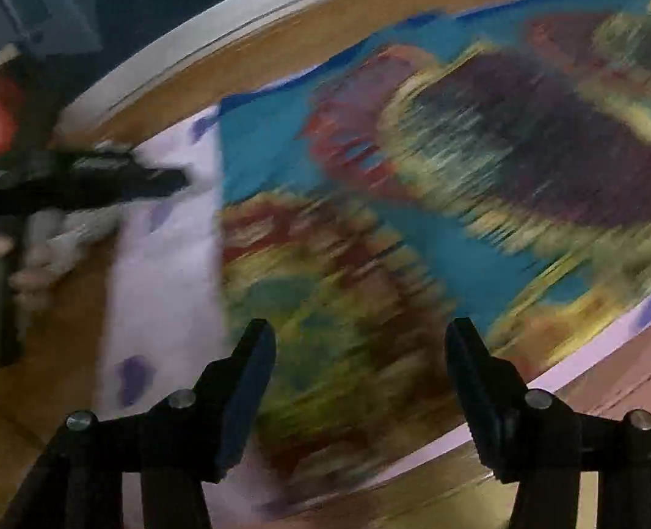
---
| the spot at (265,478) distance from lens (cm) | 16.0 |
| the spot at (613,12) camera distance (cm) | 28.6 |
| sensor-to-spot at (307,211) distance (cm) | 25.1 |
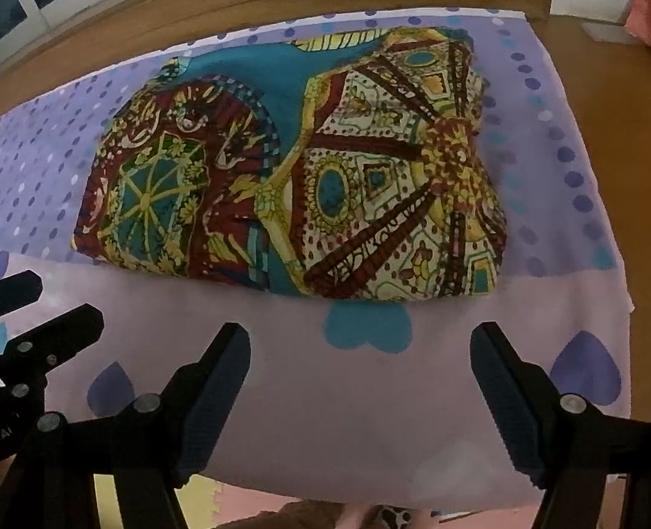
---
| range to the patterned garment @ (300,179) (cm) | 19.4 |
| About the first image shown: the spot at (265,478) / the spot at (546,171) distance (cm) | 23.2 |
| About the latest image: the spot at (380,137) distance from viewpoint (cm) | 18.5 |
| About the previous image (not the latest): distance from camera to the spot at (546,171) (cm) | 19.3 |
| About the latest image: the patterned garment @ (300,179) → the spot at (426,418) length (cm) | 13.6 |
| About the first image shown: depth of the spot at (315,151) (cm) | 29.4 |
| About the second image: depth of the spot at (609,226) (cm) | 17.4 |
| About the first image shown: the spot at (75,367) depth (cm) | 28.3 |
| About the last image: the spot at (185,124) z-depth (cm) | 25.3 |
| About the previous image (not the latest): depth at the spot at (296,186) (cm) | 27.3 |
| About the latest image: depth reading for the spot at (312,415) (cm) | 17.5 |
